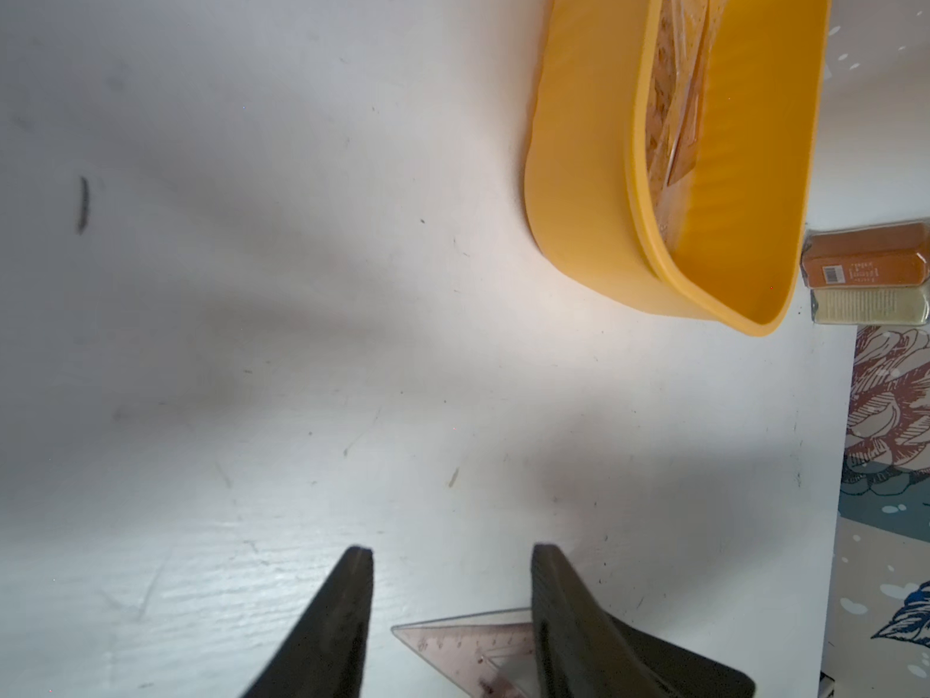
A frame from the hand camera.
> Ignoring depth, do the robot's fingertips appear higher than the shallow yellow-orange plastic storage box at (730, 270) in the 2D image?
No.
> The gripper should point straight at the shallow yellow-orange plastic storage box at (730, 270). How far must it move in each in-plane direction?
6.4 inches to the right, 0.6 inches up.
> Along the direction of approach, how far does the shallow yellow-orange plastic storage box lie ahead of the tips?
6.4 inches.
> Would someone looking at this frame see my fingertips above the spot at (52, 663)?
Yes.
